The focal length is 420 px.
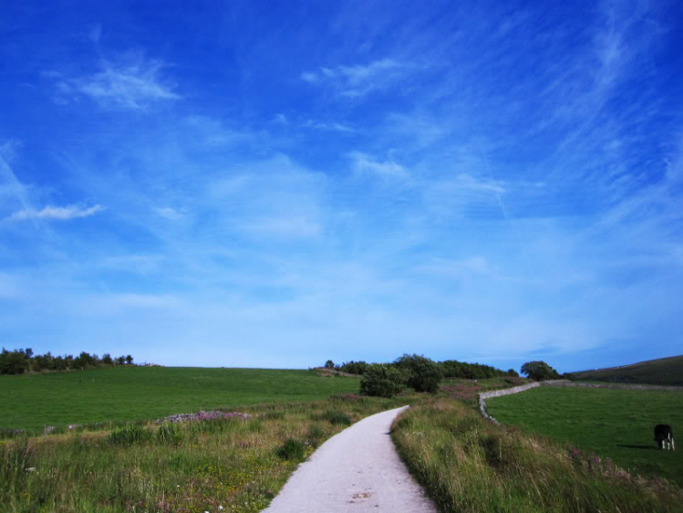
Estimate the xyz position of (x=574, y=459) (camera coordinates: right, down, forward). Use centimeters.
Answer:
(606, 528, 1087)

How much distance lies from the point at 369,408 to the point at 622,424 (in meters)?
22.9

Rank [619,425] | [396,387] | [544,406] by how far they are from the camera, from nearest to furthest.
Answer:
[619,425] < [544,406] < [396,387]

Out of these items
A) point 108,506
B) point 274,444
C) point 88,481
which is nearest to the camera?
point 108,506

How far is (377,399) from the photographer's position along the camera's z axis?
53348 mm

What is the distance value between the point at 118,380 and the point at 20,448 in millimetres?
75672

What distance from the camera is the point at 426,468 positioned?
11.3 meters

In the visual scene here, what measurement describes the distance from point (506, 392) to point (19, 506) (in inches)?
3220

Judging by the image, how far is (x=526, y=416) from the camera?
114 feet

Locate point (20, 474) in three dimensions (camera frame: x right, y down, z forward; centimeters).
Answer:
(-708, 481, 922)

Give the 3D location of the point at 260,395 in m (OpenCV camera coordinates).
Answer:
(-11.57, 19.92, 59.67)

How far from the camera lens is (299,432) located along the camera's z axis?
20217mm

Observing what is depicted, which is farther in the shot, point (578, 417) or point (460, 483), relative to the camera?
point (578, 417)

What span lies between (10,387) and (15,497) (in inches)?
2583

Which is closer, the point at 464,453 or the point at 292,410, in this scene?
the point at 464,453

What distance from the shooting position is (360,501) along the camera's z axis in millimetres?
8975

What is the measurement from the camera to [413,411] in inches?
1129

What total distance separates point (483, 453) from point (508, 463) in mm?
1612

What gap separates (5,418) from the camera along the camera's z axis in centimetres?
3494

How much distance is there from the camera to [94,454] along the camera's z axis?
41.7 ft

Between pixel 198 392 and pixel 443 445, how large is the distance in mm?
55696

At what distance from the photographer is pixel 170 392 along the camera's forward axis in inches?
2335

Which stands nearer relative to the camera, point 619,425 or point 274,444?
point 274,444
